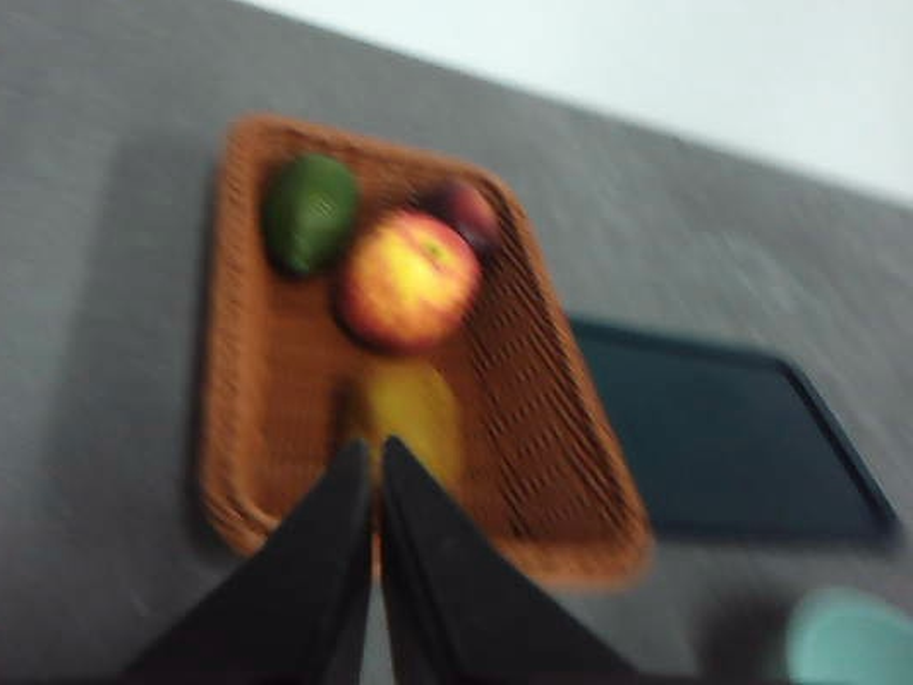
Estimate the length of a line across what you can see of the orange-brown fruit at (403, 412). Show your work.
Actual span: about 5.1 cm
Edge pixels: (356, 395), (461, 434)
Span in pixels = sqrt((461 - 356)^2 + (434 - 395)^2) = 112 px
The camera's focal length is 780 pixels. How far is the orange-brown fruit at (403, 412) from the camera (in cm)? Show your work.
Depth = focal length * actual span / span in pixels = 780 * 5.1 / 112 = 35.5 cm
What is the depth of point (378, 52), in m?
0.749
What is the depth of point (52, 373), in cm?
36.0
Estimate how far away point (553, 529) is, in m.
0.368
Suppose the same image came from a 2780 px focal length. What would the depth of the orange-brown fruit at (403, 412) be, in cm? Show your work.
Depth = focal length * actual span / span in pixels = 2780 * 5.1 / 112 = 126.6 cm
